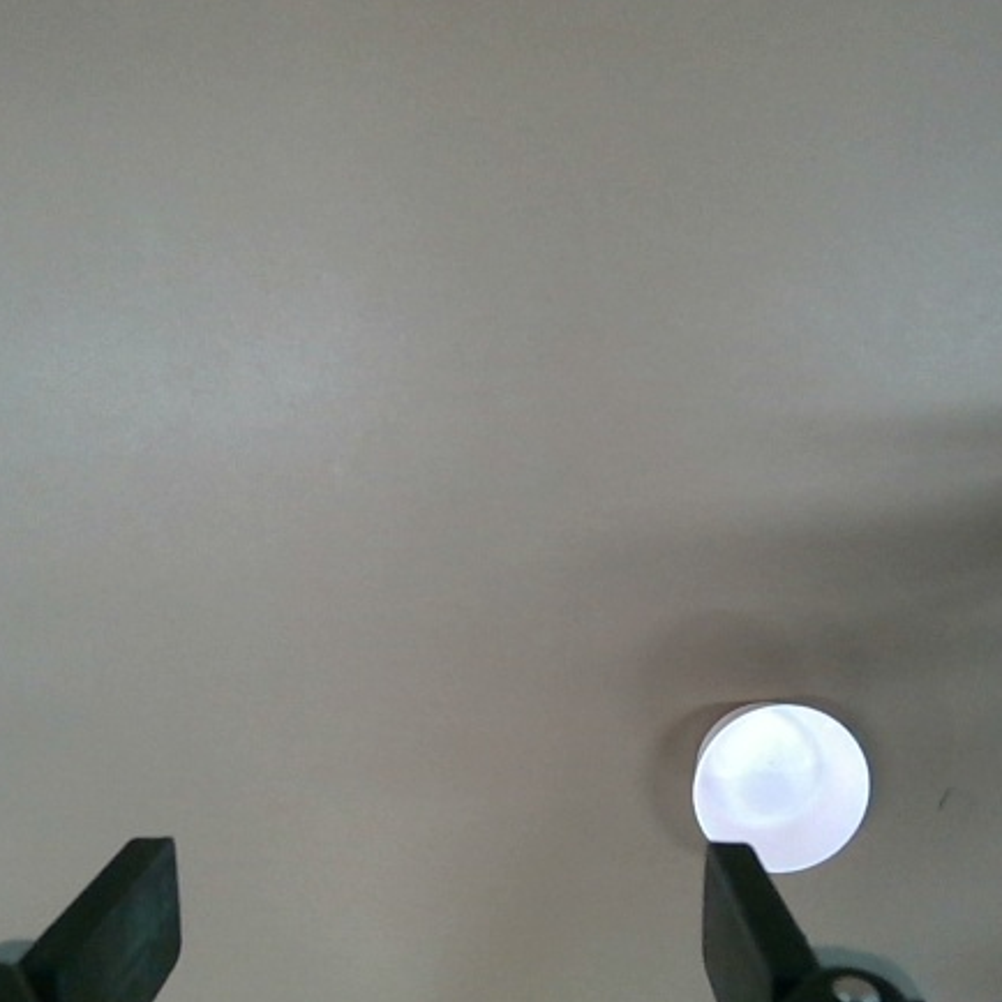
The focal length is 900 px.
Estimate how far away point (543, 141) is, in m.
0.59
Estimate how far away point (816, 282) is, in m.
0.60
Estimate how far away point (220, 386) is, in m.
0.61
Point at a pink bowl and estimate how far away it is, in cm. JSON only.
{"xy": [779, 788], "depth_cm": 63.4}
